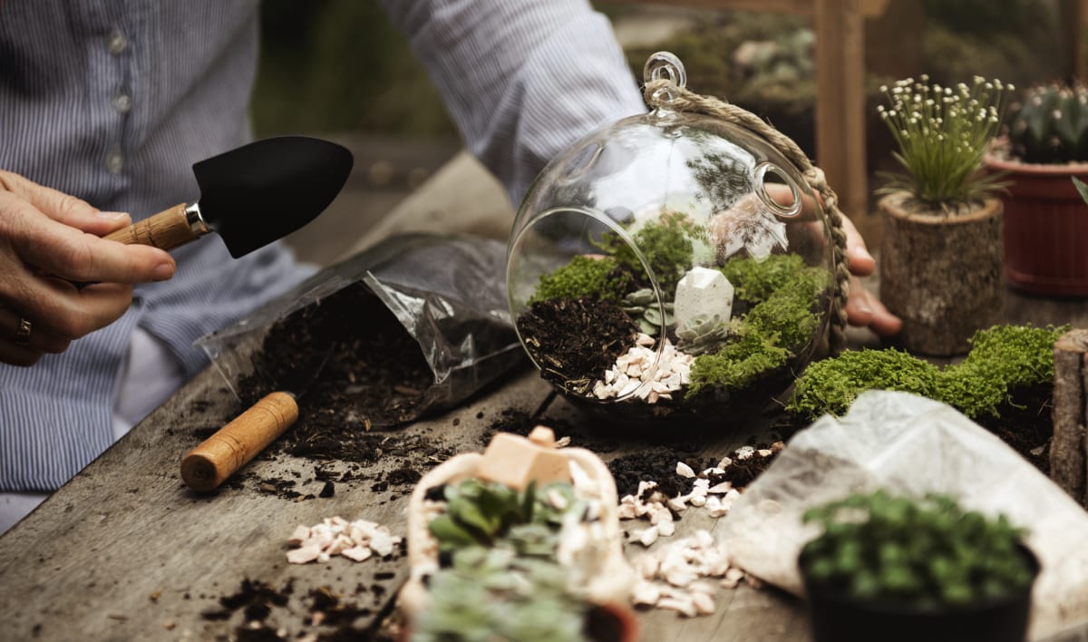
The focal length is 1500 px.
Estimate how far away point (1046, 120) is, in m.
1.029
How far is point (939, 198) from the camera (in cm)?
98.0
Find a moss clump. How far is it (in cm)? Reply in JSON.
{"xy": [948, 384], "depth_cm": 85.7}
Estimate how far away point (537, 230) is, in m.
0.914
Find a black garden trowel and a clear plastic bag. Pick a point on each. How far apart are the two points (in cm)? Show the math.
Black garden trowel: at (251, 195), depth ~ 86.6 cm
Clear plastic bag: at (421, 306), depth ~ 97.0 cm
Difference in the image plane ~ 11.0 cm
Depth difference = 97.0 - 86.6 = 10.4 cm
Straight-line distance = sqrt(difference in the image plane**2 + depth difference**2) = sqrt(11.0**2 + 10.4**2) = 15.1 cm
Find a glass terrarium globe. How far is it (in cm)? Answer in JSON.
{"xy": [669, 267], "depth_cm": 84.8}
